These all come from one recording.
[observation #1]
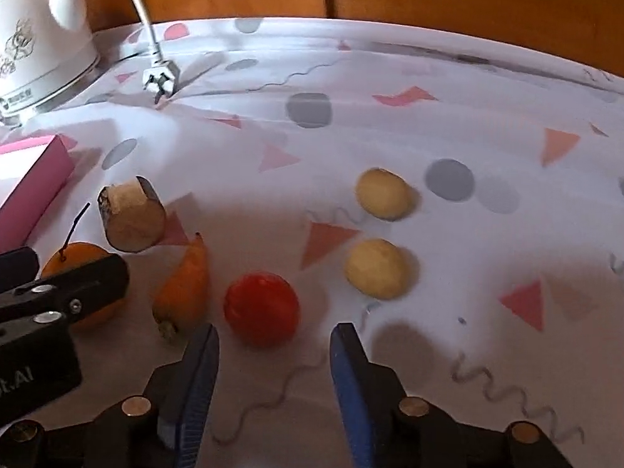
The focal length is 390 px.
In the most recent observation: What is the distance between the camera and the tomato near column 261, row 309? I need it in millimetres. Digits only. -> 144
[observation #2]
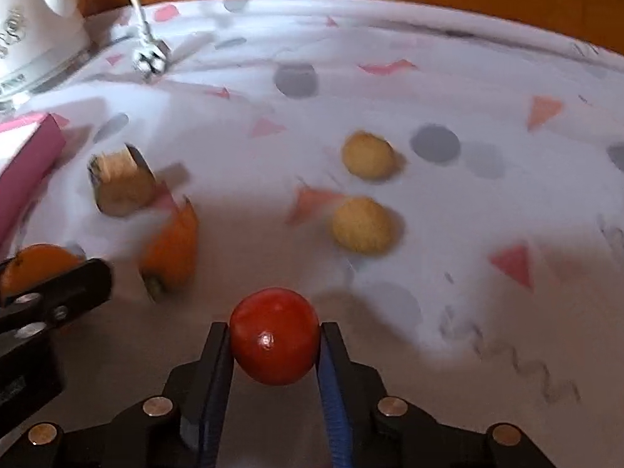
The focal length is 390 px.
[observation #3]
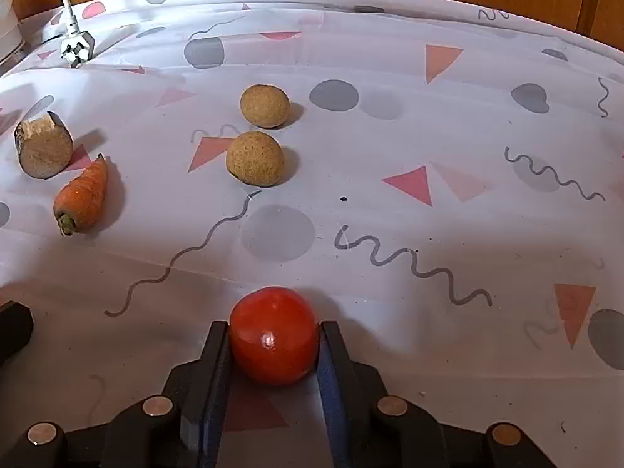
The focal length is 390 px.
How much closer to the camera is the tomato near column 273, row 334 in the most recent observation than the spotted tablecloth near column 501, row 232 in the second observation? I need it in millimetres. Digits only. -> 57
